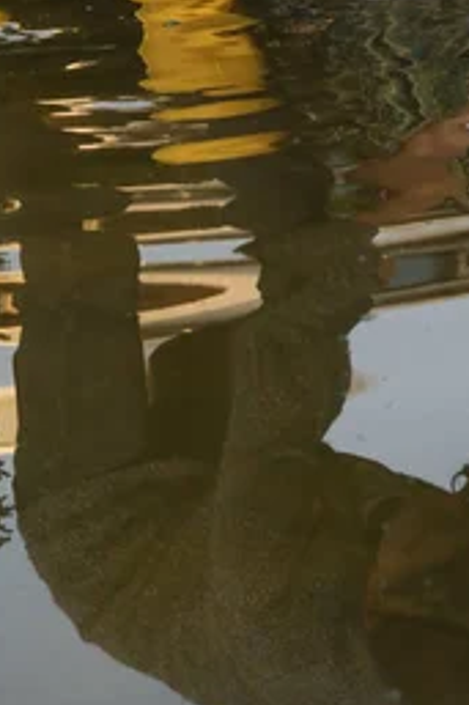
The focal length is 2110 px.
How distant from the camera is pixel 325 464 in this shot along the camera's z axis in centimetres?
200

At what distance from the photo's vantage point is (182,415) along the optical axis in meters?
2.10

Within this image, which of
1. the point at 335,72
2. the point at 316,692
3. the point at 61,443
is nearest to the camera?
the point at 316,692

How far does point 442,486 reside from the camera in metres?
1.94

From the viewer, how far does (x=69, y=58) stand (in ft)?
10.5

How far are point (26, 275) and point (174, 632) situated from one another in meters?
0.75

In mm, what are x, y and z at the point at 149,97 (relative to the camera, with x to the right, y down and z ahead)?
(-121, -363, 3002)

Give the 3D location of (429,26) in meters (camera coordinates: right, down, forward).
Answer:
(0.31, -0.52, 3.34)

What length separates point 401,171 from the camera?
2681 mm

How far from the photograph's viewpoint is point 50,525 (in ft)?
6.31

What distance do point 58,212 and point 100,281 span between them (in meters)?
0.21

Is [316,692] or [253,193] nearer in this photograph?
[316,692]

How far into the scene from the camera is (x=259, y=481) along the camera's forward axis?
1.97 m

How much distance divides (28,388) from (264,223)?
47 centimetres

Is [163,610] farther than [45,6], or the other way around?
[45,6]

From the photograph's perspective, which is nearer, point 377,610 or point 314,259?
point 377,610

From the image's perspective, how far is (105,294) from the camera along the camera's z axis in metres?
2.34

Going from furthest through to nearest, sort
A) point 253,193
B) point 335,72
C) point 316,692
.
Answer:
point 335,72 > point 253,193 > point 316,692

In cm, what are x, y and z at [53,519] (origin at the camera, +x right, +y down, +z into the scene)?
(-17, 15, 193)

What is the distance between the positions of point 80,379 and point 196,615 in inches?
18.0

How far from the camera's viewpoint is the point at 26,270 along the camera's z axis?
7.95 ft

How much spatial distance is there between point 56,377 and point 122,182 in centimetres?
53

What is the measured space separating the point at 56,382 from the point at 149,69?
3.49 ft
